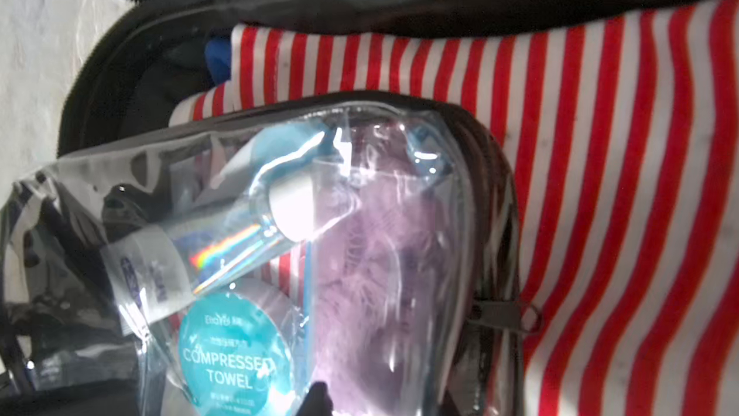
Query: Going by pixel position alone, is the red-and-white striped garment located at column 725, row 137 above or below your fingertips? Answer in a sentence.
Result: In the photo, the red-and-white striped garment located at column 725, row 137 is above the fingertips.
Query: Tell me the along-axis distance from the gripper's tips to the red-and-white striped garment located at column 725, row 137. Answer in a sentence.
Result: The red-and-white striped garment located at column 725, row 137 is 17 millimetres ahead.
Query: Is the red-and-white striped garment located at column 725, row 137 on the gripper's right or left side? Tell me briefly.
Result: Confirmed: right.
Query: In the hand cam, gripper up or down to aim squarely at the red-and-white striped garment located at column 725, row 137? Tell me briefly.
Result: Up, in the camera frame.
